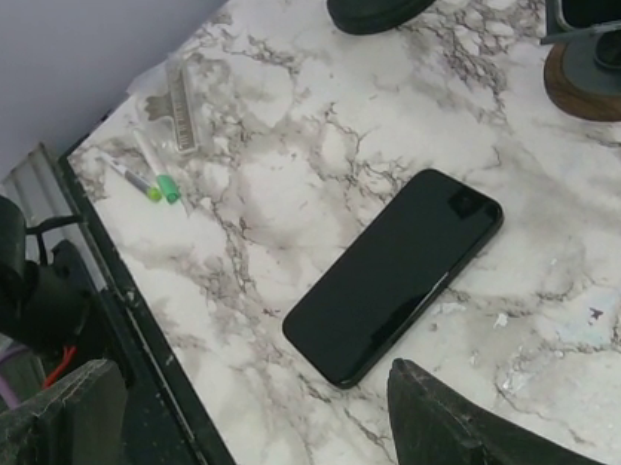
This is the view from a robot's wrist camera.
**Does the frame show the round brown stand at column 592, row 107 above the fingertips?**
Yep.

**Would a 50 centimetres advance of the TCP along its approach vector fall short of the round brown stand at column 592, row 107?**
Nope

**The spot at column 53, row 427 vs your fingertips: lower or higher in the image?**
The spot at column 53, row 427 is lower in the image.

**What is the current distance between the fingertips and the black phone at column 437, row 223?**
About 24.5 centimetres.

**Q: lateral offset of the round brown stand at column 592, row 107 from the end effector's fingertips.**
19.8 centimetres right, approximately.

